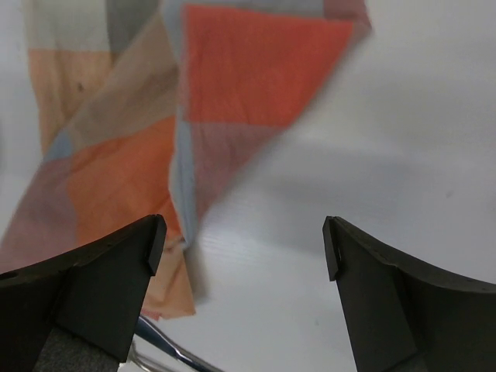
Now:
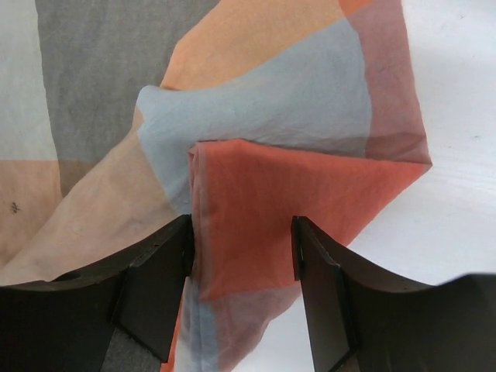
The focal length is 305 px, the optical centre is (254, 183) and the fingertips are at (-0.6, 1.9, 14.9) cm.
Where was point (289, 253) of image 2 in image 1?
[258, 98]
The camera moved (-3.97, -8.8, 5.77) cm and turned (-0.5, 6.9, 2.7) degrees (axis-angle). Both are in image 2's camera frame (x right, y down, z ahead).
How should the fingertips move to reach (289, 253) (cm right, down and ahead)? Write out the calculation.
In image 1: (258, 98)
Lens distortion: small
Corrected for the turn = (258, 98) rotated by (0.5, -6.9, -2.7) degrees = (217, 95)
Shift in y = 95 − 253 = -158 px
Pixels from centre = 95 − 183 = -88 px
Depth = (focal length × move down − pixels from centre × move ahead) / shift = (305 × (-8.8) − (-88) × 5.77) / (-158) = (-2684 − (-507.76)) / (-158) = -2176.24 / (-158) = 13.8 cm
Right of the camera = (x − centre x) × depth / focal length = (289 − 254) × 13.8 / 305 = 1.6 cm
Down from the camera = (y − centre y) × depth / focal length = (253 − 183) × 13.8 / 305 = 3.2 cm
Offset = (right, down, depth) − fingertips = (1.6, 3.2, 13.8) − (-0.6, 1.9, 14.9) = (2.2, 1.3, -1.1) cm
Between the fingers? maybe
